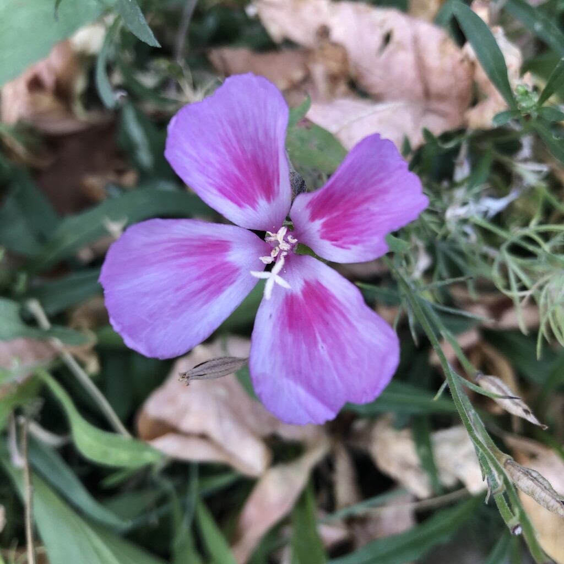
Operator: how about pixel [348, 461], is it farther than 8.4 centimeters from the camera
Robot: yes
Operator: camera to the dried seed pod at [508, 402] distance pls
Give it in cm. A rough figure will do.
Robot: 14 centimeters
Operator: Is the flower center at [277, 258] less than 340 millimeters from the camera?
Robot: yes
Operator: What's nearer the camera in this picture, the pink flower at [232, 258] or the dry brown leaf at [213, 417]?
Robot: the pink flower
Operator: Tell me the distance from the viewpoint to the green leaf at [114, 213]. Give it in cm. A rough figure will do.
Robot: 19 centimeters
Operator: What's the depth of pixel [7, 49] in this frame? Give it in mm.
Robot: 170 millimeters
